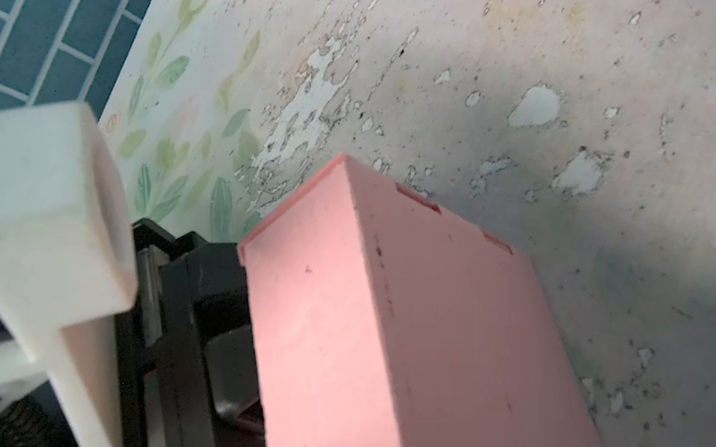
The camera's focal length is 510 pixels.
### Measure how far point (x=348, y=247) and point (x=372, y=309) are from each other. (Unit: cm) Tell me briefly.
Approximately 1.6 centimetres.

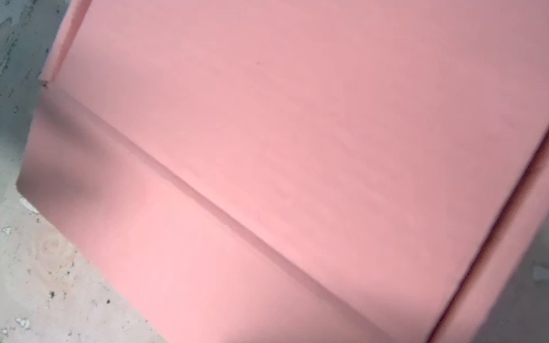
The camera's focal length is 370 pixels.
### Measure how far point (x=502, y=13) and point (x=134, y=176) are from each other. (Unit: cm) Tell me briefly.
Approximately 10.6 centimetres.

